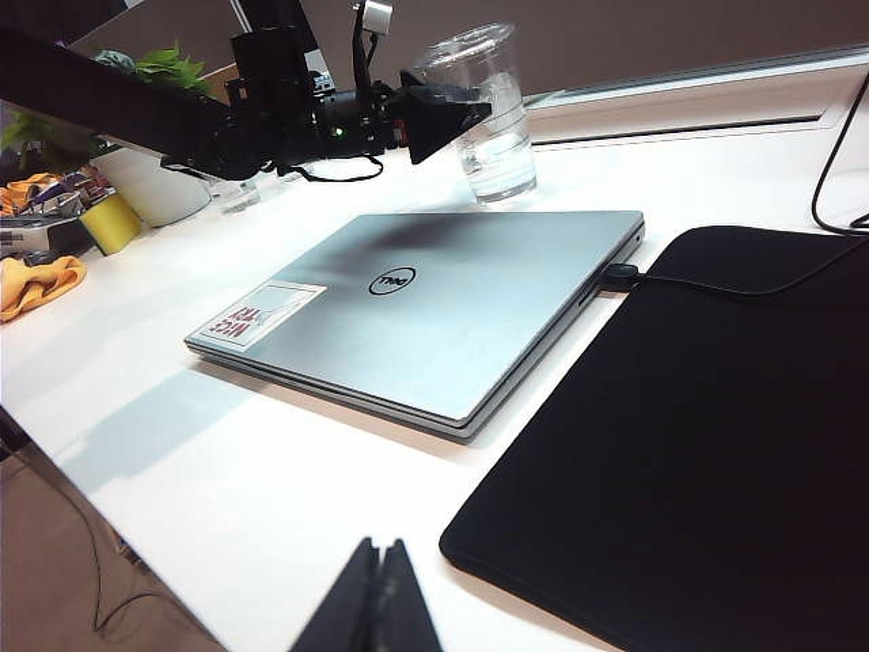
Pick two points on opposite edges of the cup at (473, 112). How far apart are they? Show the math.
Real size ≈ 15.0 cm
Opposite edges: (462, 35), (487, 201)
Apparent size = sqrt((487 - 462)^2 + (201 - 35)^2) = 168 px
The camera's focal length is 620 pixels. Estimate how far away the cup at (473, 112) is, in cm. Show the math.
Distance from the camera = focal length * real size / apparent size = 620 * 15.0 / 168 = 55.4 cm
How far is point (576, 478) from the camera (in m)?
0.275
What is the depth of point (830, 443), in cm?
24.8
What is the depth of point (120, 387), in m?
0.540
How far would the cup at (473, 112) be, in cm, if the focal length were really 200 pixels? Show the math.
Distance from the camera = focal length * real size / apparent size = 200 * 15.0 / 168 = 17.9 cm
